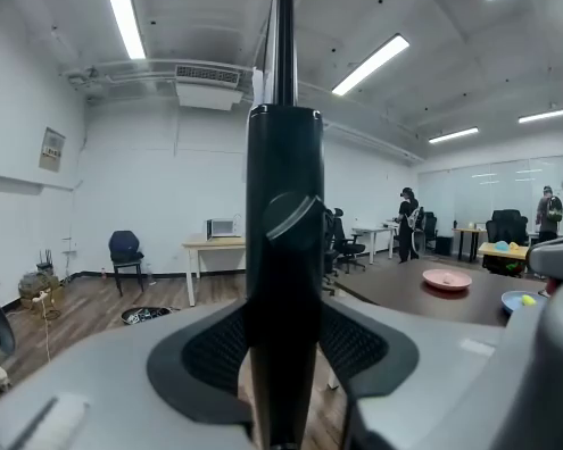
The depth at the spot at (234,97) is 7.0 feet.
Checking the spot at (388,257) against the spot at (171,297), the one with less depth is the spot at (171,297).
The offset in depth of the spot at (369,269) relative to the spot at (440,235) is -2.6 feet.
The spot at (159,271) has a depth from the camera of 7.9 feet.
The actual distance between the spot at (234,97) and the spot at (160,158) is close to 4.9 feet.
